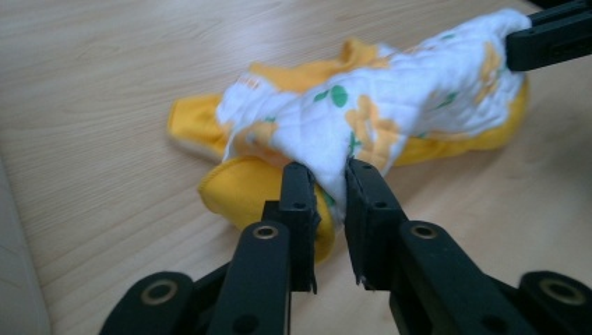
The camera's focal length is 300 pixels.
[request] Give me the range from the camera to the point at 238,113.
[reply] 20.5 centimeters
[request] Give me the range from the camera to the point at 330,272.
[reply] 17.6 centimeters
[request] Give me the range from the camera to the point at 27,239.
[reply] 16.3 centimeters
[request] Give me the range from the camera to the point at 312,60.
[reply] 27.7 centimeters
[request] Give me the range from the camera to the point at 43,115.
[reply] 20.8 centimeters
[request] Give me the range from the camera to the point at 172,314.
[reply] 5.2 centimeters
